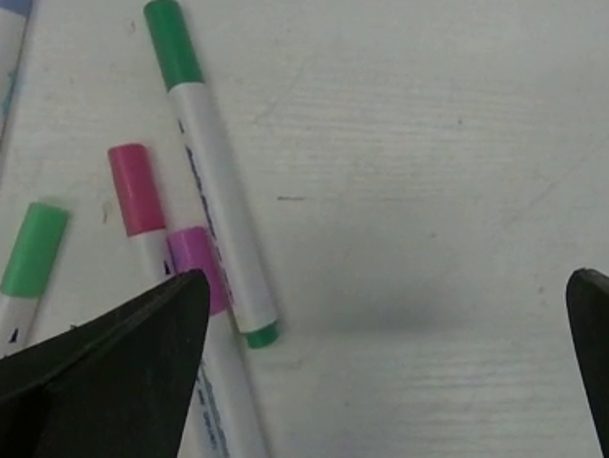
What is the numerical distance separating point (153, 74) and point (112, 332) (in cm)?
14.5

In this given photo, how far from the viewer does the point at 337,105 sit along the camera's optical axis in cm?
23.0

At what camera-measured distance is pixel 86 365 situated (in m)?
0.10

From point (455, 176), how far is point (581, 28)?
0.07m

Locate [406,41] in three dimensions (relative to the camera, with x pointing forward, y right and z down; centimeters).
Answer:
(22.9, 3.7, -6.8)

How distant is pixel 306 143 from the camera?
23.0 centimetres

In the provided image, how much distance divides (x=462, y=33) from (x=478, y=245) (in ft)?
0.26

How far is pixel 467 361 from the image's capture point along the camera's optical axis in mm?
231

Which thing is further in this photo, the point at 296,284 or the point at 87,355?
the point at 296,284

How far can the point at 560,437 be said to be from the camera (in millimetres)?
231

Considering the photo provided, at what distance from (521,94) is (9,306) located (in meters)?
0.19

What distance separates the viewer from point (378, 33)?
0.750 feet

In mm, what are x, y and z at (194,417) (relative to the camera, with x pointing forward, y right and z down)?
(232, -37, 64)

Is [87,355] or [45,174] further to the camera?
[45,174]

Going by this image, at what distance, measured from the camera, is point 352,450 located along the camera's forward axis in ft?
0.77

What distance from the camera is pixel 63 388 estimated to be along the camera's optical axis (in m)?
0.09

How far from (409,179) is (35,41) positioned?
139 millimetres

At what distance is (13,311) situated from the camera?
228mm

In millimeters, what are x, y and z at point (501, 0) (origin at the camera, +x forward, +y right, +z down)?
(227, 73, -85)

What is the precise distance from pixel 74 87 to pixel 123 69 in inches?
0.70

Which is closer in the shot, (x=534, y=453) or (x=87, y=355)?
(x=87, y=355)
